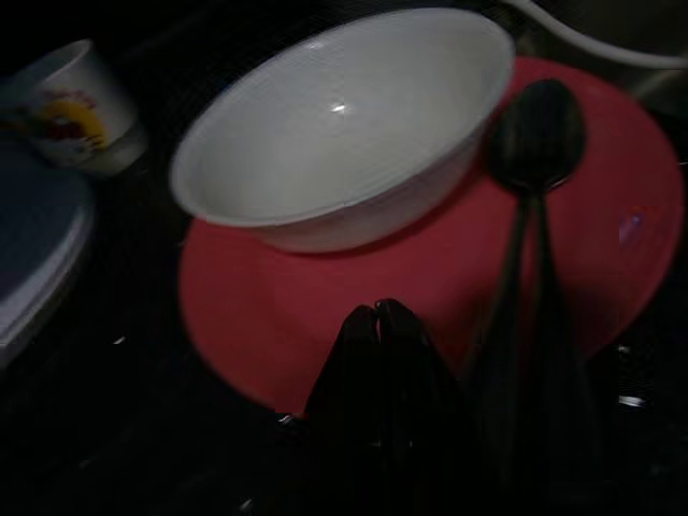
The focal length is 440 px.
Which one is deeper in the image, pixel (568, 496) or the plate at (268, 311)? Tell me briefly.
Probably the plate at (268, 311).
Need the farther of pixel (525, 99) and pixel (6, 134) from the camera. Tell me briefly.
Probably pixel (6, 134).
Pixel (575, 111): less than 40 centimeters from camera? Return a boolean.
true
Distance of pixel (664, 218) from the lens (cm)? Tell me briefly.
I'd estimate 14.9 centimeters.
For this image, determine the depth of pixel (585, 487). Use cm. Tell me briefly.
Depth: 7.2 centimeters.
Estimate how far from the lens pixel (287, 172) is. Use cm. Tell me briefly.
That's 23.6 centimeters.
